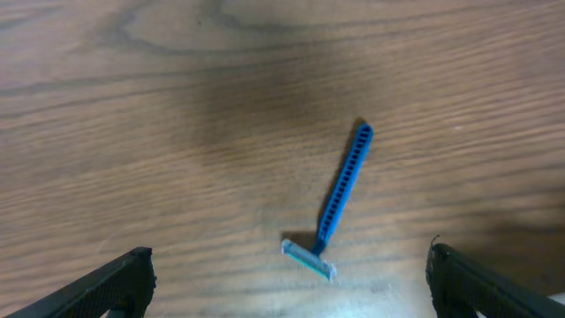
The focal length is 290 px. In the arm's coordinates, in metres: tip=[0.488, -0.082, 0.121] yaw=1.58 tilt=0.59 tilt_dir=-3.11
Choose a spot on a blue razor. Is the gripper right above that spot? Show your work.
Blue razor: at (340, 198)
Spot straight below the gripper: (285, 225)
Offset right in the picture ≈ 0.041 m
Offset up in the picture ≈ 0.022 m
Picture right, in the arm's axes = (cos(yaw), sin(yaw)) = (cos(1.58), sin(1.58)) = (-0.009, 1.000)
Picture up, in the arm's axes = (-sin(yaw), cos(yaw)) = (-1.000, -0.009)
Move = offset right * picture right + offset up * picture up = 0.041 * (-0.009, 1.000) + 0.022 * (-1.000, -0.009) = (-0.022, 0.041) m
Target = tip + move = (0.488, -0.082) + (-0.022, 0.041) = (0.466, -0.041) m
Distance to move = sqrt((-0.022)^2 + 0.041^2) = 0.047 m
Lined up (within 0.02 m)? 0.047 >= 0.02, so no
